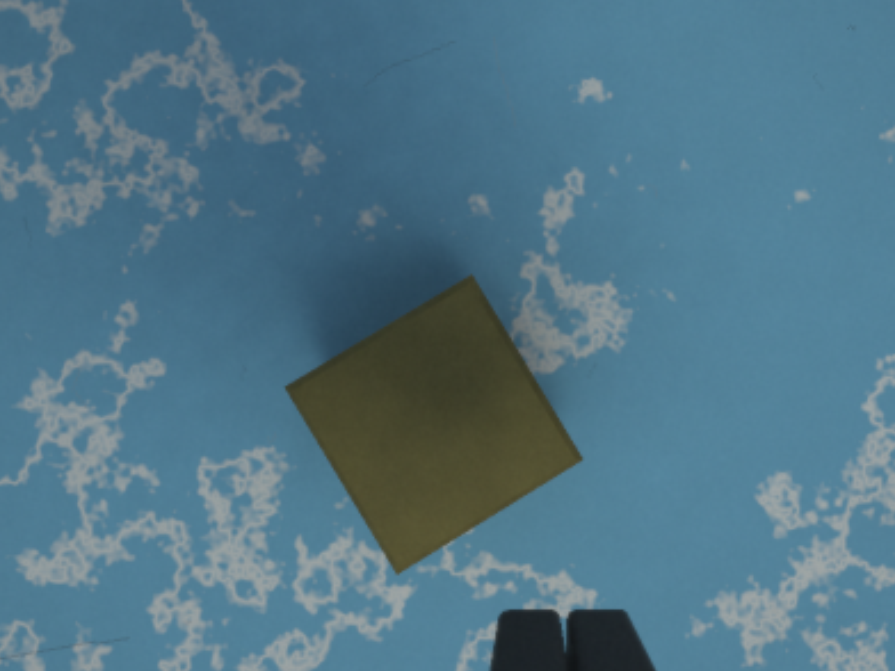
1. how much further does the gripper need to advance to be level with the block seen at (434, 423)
About 56 millimeters along the axis.
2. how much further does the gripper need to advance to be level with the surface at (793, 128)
About 109 millimeters along the axis.
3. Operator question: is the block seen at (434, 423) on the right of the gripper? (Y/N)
N.
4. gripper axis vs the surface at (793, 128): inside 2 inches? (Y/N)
N.
